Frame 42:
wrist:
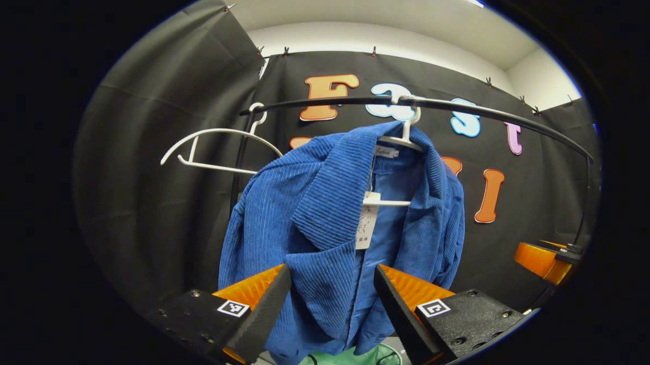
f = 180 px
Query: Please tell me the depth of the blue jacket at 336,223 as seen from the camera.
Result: I'd estimate 17 centimeters.
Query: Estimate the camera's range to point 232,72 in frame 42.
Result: Around 59 centimeters.
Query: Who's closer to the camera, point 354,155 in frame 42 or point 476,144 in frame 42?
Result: The nearer one is point 354,155 in frame 42.
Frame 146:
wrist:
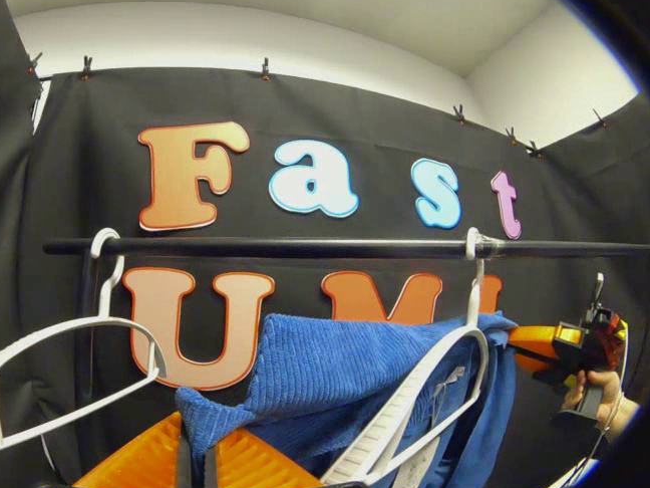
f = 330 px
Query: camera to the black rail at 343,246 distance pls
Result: It's about 24 centimeters away.
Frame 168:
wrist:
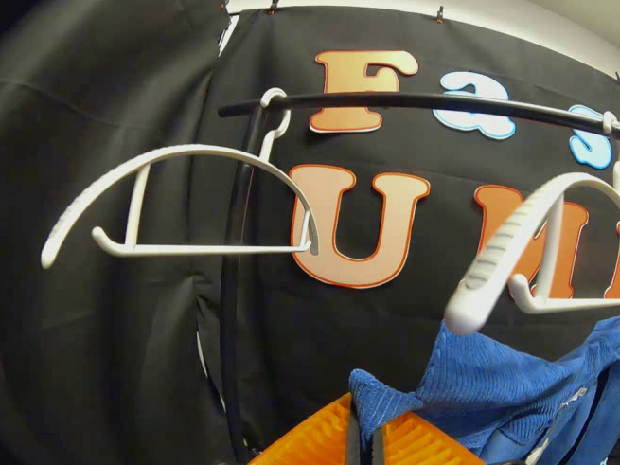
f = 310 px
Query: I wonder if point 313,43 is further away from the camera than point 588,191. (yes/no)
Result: yes
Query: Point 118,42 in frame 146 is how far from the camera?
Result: About 86 centimeters.
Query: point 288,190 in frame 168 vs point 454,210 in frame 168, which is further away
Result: The farther one is point 288,190 in frame 168.
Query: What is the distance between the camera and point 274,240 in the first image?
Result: That's 17 centimeters.
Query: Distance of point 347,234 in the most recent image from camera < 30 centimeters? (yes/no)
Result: no
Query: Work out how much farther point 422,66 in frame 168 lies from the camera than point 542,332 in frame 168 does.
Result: Roughly 9 centimeters farther from the camera.
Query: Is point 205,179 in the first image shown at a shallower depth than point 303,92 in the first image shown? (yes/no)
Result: yes
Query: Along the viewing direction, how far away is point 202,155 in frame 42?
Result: Estimated at 56 centimeters.
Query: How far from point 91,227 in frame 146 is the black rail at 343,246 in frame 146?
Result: About 59 centimeters, straight-line.
